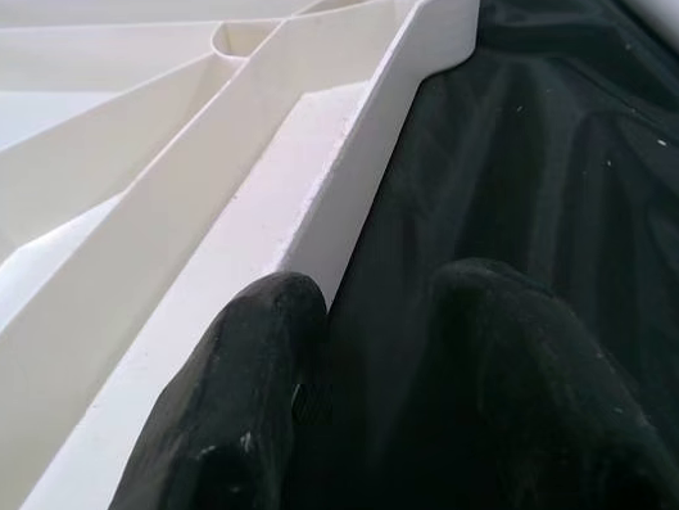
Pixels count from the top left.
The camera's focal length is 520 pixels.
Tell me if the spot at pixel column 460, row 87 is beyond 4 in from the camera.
Yes
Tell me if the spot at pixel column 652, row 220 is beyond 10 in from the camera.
No
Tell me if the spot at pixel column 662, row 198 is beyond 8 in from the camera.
No
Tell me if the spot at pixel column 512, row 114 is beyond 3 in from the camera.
Yes
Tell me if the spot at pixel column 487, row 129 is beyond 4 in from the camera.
Yes
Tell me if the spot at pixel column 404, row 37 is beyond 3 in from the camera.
Yes
